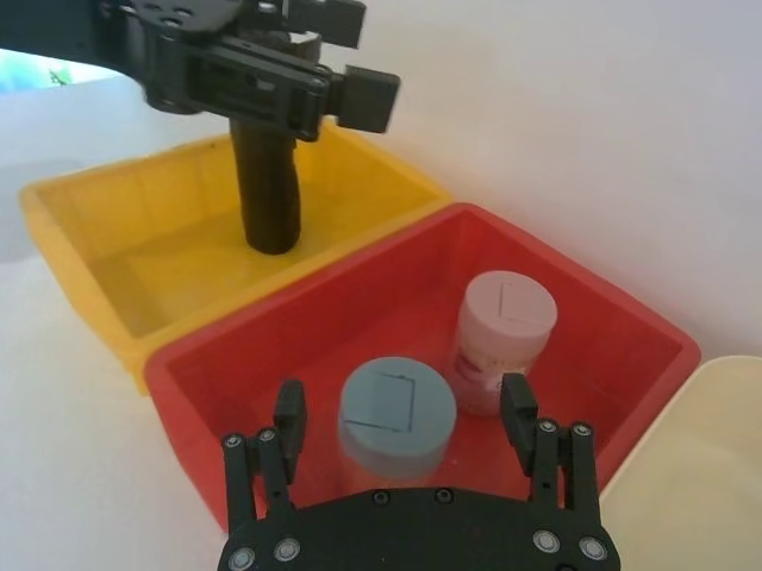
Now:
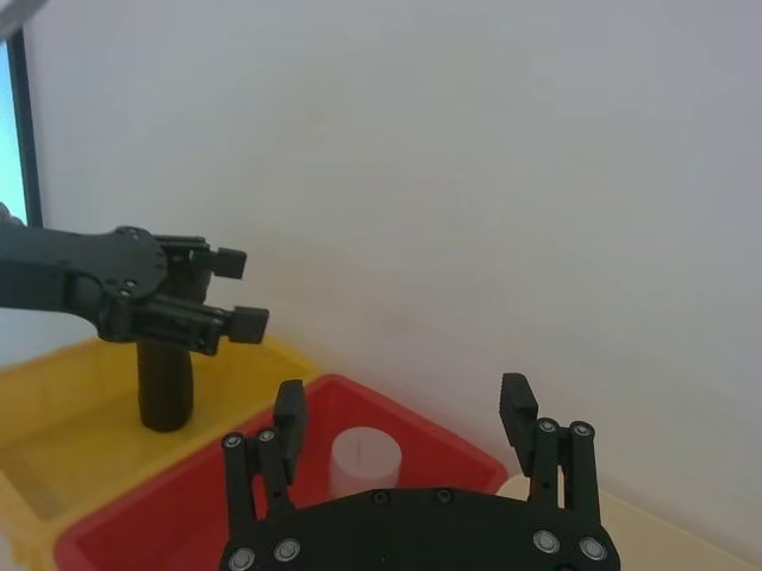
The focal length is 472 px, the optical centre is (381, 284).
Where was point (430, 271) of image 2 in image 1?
[628, 60]
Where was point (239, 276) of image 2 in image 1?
[355, 44]
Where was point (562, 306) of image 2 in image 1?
out of view
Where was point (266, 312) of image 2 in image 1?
[394, 78]
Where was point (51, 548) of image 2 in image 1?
[141, 368]
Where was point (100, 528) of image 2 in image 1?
[193, 354]
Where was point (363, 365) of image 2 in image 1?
[504, 196]
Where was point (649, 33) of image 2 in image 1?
out of view
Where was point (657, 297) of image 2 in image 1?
out of view
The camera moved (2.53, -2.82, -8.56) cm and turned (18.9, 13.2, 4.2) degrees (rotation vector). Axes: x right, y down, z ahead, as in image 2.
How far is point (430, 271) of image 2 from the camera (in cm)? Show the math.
Same point in image 1: (628, 60)
Lens distortion: small
Corrected for the turn = (628, 60) rotated by (-18.9, -13.2, -4.2) degrees = (478, 230)
Disparity in x = 478 - 430 = 48 px
Pixels from centre = 478 - 381 = 97 px
Depth = (focal length * move right - pixels from centre * move ahead) / disparity = (472 * 2.53 - 97 * (-8.56)) / 48 = (1194.16 - (-830.32)) / 48 = 2024.48 / 48 = 42.2 cm
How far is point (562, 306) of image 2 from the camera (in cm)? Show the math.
Same point in image 1: out of view, so can't triangulate
Depth by eye: about 35.7 cm
